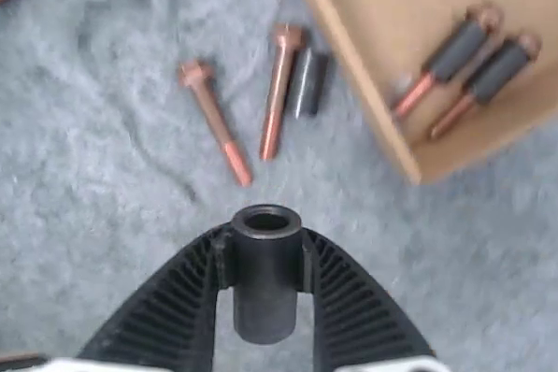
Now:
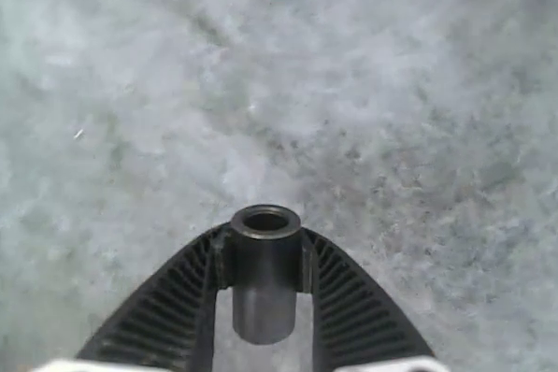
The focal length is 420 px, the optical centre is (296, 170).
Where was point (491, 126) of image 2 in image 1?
hidden
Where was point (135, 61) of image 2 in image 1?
[141, 205]
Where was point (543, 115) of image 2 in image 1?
hidden
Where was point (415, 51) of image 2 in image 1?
hidden
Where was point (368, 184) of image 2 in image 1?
hidden
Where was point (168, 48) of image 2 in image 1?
[165, 204]
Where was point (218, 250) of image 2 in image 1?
on the gripper
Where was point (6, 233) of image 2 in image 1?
[17, 284]
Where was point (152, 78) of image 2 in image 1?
[149, 218]
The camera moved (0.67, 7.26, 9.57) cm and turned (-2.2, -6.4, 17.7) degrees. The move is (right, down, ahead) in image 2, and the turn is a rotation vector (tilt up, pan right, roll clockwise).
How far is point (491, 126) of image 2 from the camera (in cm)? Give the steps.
Same point in image 1: hidden, so can't triangulate
Depth ≈ 17.2 cm
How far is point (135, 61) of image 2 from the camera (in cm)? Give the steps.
Same point in image 1: (141, 205)
Lens distortion: small
Corrected for the turn = (141, 205) rotated by (2.2, 6.4, -17.7) degrees = (207, 225)
Parallax in y = 225 - 61 = 164 px
Pixels from centre = 225 - 170 = 55 px
Depth = (focal length × move down - pixels from centre × move ahead) / parallax = (420 × 7.26 - 55 × 9.57) / 164 = (3049.2 - 526.35) / 164 = 2522.85 / 164 = 15.4 cm
